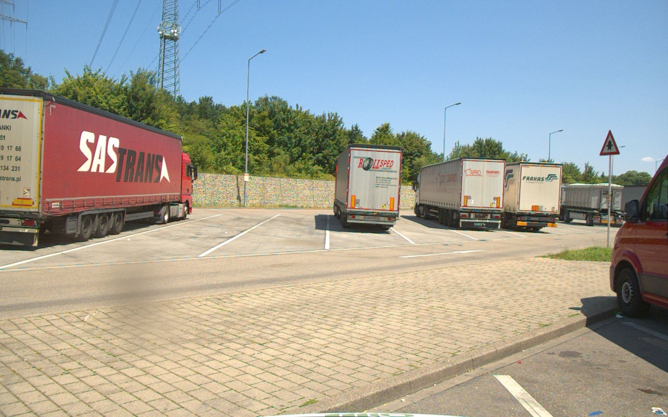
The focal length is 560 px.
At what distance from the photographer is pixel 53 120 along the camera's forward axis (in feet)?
49.2

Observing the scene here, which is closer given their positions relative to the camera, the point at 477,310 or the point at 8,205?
the point at 477,310

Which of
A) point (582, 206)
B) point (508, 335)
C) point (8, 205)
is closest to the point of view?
point (508, 335)

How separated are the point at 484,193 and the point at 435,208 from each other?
947 centimetres

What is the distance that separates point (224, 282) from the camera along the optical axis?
10348mm

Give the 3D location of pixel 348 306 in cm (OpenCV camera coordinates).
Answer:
(12, 132, 763)

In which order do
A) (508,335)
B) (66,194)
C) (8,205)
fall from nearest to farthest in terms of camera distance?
1. (508,335)
2. (8,205)
3. (66,194)

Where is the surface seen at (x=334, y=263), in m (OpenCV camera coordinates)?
(-0.13, 1.41, 14.30)

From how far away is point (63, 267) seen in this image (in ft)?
41.9

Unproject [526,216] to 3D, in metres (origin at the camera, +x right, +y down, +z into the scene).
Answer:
(11.08, 0.64, 33.27)

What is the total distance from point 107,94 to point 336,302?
4048 centimetres

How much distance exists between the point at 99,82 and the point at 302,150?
20.7 m

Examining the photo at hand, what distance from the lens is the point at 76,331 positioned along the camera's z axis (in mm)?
5736

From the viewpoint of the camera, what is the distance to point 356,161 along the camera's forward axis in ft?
87.2

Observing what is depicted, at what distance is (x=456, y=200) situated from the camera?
3287cm

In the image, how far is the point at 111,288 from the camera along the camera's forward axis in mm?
9391

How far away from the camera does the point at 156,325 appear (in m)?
6.24

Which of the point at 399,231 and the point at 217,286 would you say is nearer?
the point at 217,286

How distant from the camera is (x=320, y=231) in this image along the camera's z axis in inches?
1037

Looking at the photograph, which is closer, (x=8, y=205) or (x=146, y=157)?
(x=8, y=205)

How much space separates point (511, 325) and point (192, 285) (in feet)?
18.4

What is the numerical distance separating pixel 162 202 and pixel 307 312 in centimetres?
1948

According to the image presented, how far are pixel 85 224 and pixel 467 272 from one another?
1235cm
